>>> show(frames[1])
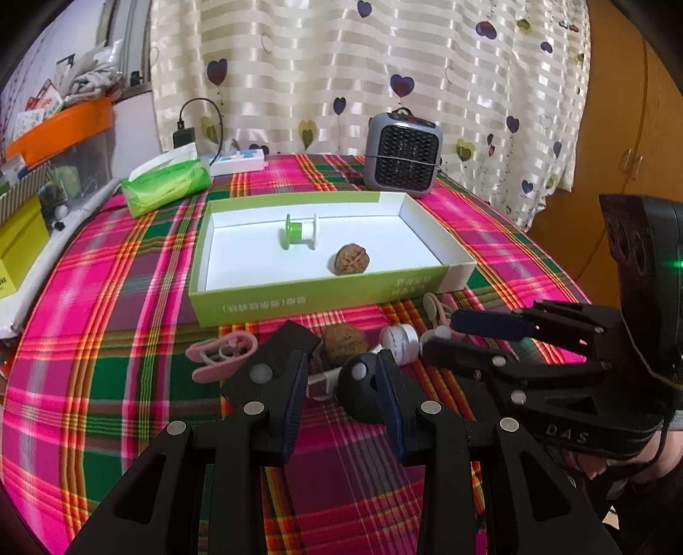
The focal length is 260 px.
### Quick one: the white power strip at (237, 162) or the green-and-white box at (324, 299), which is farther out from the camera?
The white power strip

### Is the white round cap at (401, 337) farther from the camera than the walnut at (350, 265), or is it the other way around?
The walnut

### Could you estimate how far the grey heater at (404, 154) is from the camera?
Around 35 centimeters

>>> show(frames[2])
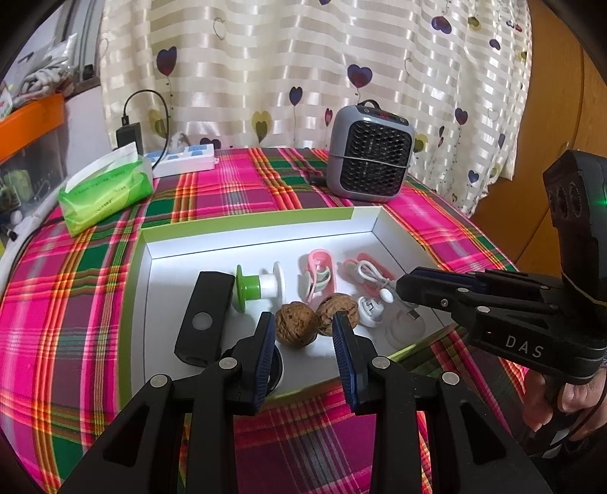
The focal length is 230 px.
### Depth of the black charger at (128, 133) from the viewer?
Around 26 centimeters

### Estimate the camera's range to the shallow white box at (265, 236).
Around 21 centimeters

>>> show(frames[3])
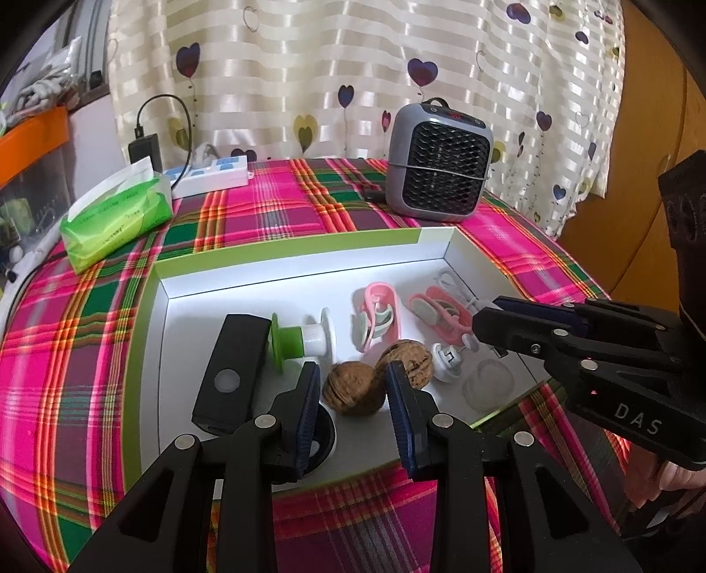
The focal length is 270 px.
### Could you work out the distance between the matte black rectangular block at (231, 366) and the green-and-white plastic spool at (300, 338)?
Around 4 centimeters

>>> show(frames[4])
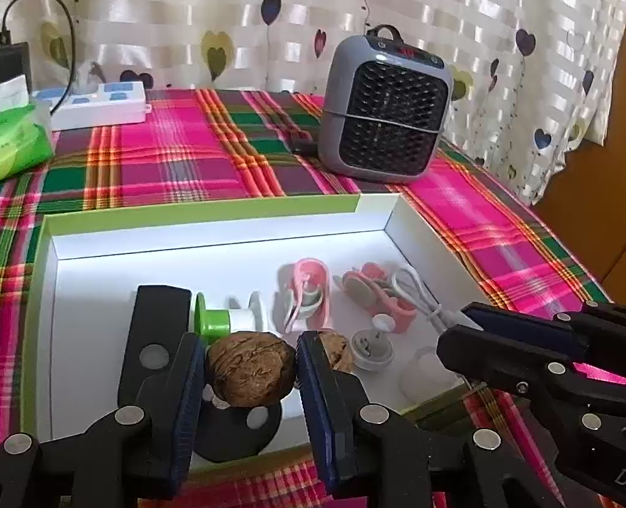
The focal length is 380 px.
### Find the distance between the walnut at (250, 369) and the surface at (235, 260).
Around 13 centimeters

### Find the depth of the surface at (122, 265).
Around 20 centimeters

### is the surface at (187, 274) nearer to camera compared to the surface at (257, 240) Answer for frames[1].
Yes

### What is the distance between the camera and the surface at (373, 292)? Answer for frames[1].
Around 20 centimeters

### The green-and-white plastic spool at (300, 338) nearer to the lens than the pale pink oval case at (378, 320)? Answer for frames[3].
Yes

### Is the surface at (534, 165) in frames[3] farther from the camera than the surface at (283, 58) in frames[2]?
Yes

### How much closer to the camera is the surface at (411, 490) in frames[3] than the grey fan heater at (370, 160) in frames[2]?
17 centimeters

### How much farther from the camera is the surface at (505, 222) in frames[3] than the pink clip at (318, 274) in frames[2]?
17 centimeters

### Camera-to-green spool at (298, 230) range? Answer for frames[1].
Around 23 centimeters

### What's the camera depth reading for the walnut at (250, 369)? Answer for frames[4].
Around 11 centimeters

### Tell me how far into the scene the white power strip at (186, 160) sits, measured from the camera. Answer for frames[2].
Around 32 centimeters

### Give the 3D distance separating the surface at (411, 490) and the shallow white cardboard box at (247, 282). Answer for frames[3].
Around 17 centimeters

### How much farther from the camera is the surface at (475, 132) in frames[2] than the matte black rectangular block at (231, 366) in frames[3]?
46 centimeters

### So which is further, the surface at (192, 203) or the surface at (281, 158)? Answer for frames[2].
The surface at (281, 158)

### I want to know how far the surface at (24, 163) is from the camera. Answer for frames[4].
Around 23 centimeters

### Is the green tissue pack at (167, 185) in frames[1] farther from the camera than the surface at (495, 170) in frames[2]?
No

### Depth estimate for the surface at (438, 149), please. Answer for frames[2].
Around 67 centimeters

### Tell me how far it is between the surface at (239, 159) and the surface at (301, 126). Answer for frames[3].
Around 15 centimeters

